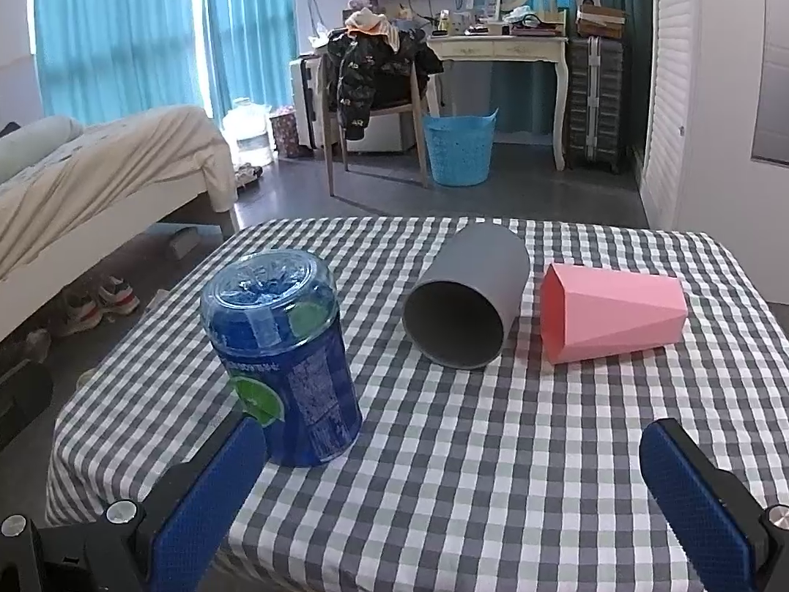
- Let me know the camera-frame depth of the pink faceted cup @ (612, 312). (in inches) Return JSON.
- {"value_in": 11}
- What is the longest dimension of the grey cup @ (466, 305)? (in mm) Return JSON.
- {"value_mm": 115}
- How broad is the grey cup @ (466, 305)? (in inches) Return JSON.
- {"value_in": 3}
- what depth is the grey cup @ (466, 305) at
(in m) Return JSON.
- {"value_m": 0.35}
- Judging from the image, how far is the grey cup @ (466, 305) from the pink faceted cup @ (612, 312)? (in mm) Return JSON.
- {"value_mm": 116}
